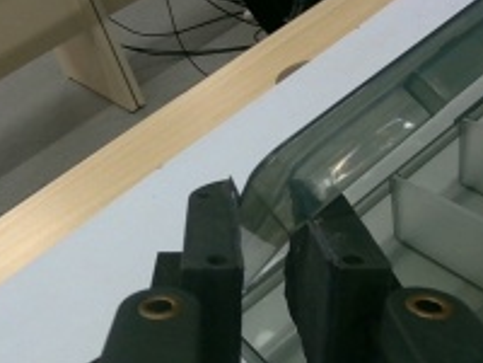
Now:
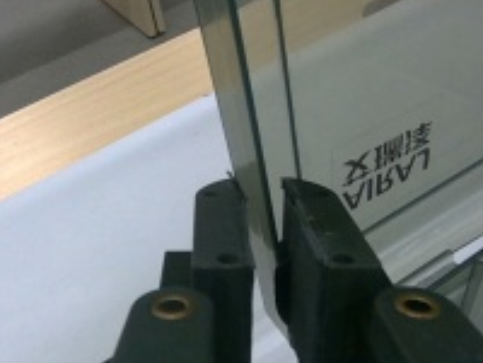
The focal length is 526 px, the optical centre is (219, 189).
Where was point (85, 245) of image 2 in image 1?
[82, 289]
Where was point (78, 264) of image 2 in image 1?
[79, 302]
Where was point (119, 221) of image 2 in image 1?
[104, 268]
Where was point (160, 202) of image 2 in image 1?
[131, 250]
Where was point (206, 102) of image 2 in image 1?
[159, 173]
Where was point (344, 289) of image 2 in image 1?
on the gripper
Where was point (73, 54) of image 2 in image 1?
[64, 138]
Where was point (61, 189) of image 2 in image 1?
[61, 254]
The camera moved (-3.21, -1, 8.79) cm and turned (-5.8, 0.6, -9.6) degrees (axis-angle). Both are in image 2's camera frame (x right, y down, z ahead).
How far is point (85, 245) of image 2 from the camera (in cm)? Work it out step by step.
Match in image 1: (82, 289)
Lens distortion: small
Without the rotation = (82, 289) rotated by (5.8, -0.6, 9.6) degrees = (68, 211)
Shift in y = 211 - 245 = -34 px
Pixels from centre = 211 - 189 = 22 px
Depth = (focal length * move down - pixels from centre * move ahead) / shift = (526 * (-1) - 22 * 8.79) / (-34) = (-526 - 193.38) / (-34) = -719.38 / (-34) = 21.2 cm
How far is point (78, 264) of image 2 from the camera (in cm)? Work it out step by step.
Match in image 1: (79, 302)
Lens distortion: small
Without the rotation = (79, 302) rotated by (5.8, -0.6, 9.6) degrees = (63, 223)
Shift in y = 223 - 264 = -41 px
Pixels from centre = 223 - 189 = 34 px
Depth = (focal length * move down - pixels from centre * move ahead) / shift = (526 * (-1) - 34 * 8.79) / (-41) = (-526 - 298.86) / (-41) = -824.86 / (-41) = 20.1 cm
